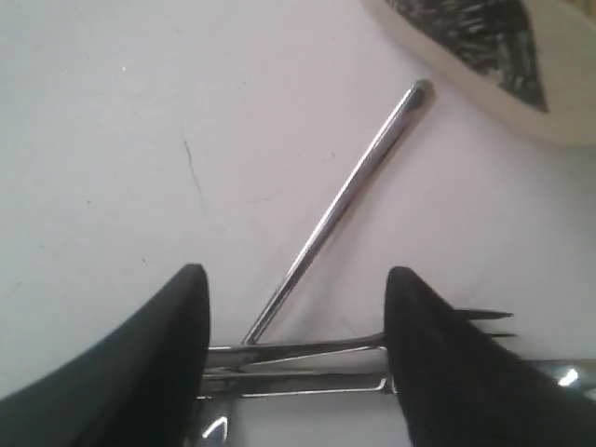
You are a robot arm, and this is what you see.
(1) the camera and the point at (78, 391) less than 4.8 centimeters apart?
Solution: No
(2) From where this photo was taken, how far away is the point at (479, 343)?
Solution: 9.0 centimeters
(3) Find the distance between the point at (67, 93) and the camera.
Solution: 24.3 centimeters
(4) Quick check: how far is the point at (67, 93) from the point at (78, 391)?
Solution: 20.8 centimeters
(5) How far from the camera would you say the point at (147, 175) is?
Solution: 23.3 centimeters
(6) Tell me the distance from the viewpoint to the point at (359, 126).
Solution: 23.7 centimeters
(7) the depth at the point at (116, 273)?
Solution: 22.3 centimeters
